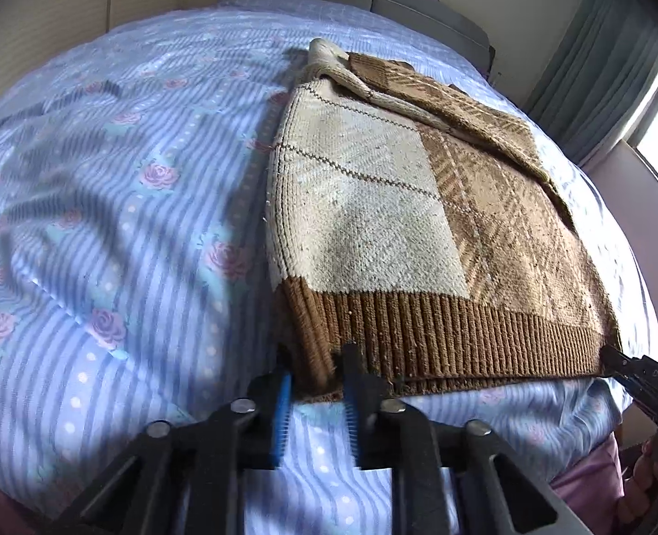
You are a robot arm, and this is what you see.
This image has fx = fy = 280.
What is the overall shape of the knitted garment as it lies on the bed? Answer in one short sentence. It is roughly a four-sided shape that is wider at the end near the gripper.
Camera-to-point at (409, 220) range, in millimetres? Around 170 mm
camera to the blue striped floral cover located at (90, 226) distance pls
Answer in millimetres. Around 101 mm
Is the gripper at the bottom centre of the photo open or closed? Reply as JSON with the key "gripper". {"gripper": "open"}
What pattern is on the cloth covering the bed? Stripes with pink roses
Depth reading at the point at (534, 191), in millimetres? Around 275 mm
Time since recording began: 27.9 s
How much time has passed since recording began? 27.9 s
